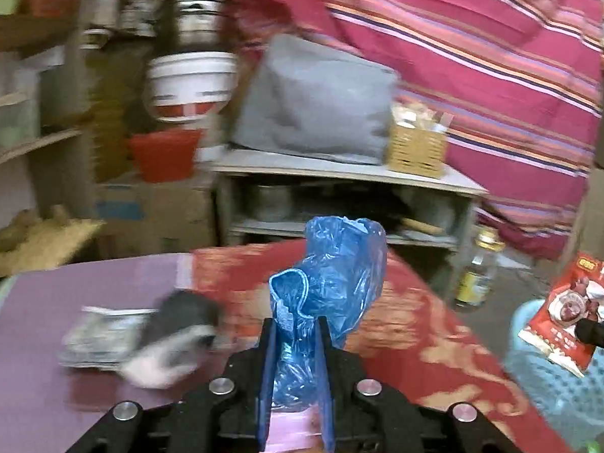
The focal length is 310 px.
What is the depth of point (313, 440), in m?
0.226
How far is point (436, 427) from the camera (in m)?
0.064
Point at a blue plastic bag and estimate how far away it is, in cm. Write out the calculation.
Location: (337, 279)
Endpoints: (269, 280), (352, 329)
Span in the image = sqrt((352 - 269)^2 + (329 - 280)^2) = 96 px
True span ≈ 4.4 cm
Depth = focal length * true span / span in the image = 310 * 4.4 / 96 = 14.2 cm
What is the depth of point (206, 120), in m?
0.916
